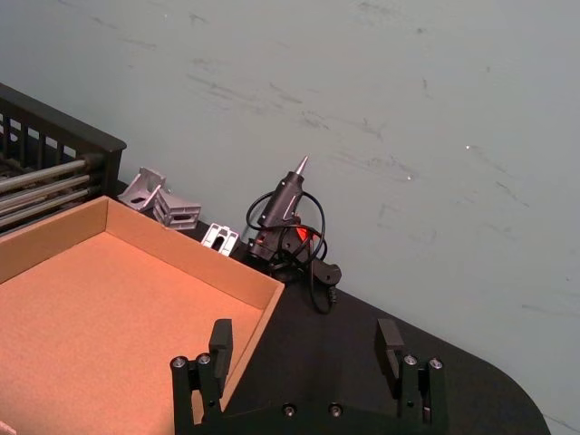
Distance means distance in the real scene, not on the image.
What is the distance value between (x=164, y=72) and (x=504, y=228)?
41.1 centimetres

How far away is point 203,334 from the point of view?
0.30 metres

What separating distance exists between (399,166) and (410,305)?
0.17 meters

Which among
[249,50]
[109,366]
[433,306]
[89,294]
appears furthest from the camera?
[433,306]

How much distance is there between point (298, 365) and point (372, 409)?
0.07 metres

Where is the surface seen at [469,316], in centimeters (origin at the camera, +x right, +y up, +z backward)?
(20.4, -10.8, -40.8)

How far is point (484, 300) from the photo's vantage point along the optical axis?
0.40 m

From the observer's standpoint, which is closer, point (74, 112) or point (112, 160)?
point (112, 160)

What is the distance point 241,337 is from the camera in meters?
0.31

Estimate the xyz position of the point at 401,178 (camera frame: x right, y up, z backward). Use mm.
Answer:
(115, 47, -376)

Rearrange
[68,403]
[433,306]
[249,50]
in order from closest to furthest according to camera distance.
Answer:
[68,403], [249,50], [433,306]

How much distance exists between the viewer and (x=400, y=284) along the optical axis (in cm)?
41.8

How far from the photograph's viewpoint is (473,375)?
1.245 ft

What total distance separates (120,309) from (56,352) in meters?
0.06

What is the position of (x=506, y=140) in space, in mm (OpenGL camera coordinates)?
(202, 79, -335)

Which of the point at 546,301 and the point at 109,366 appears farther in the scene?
the point at 546,301

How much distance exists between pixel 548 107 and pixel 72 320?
436 mm

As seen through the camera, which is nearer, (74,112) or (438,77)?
(438,77)

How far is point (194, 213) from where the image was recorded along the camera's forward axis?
1.364ft

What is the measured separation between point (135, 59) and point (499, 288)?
0.49 meters

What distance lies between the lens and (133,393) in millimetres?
235

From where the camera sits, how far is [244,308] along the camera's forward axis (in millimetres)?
342

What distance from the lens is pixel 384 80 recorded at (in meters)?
0.35
